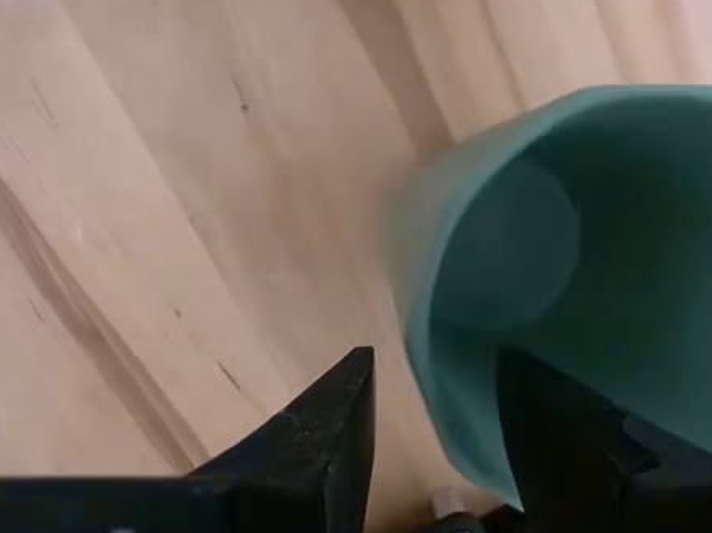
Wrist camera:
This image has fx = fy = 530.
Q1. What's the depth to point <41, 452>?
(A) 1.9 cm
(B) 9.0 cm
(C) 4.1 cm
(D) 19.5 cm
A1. (D)

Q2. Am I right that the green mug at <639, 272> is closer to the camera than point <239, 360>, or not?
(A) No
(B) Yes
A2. (B)

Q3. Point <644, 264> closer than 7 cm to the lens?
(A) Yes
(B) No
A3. (B)

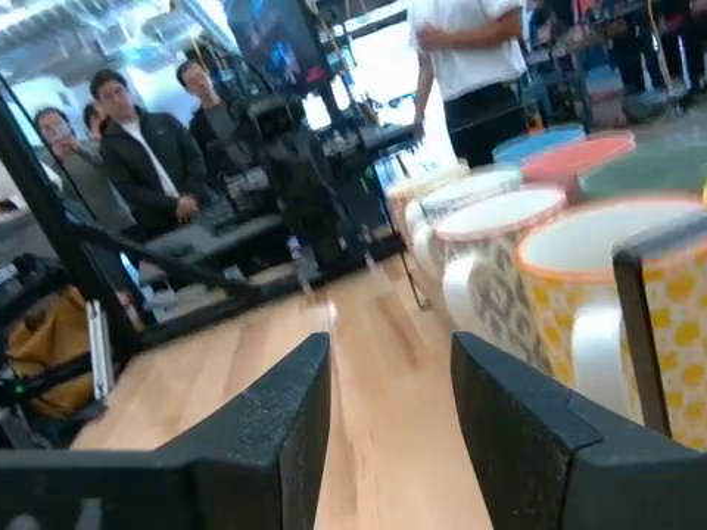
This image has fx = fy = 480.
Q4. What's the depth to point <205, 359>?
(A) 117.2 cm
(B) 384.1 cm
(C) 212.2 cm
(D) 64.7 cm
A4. (D)

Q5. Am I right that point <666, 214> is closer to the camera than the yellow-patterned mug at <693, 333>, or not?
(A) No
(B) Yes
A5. (A)

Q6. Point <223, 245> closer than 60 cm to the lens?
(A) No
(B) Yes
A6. (A)

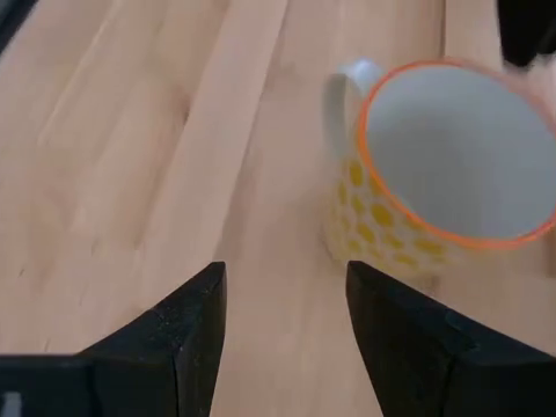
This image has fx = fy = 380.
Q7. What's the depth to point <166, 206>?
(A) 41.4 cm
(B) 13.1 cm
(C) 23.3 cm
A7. (C)

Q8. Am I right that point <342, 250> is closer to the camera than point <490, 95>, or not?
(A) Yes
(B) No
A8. (B)

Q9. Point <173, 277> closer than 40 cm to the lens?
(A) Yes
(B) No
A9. (A)

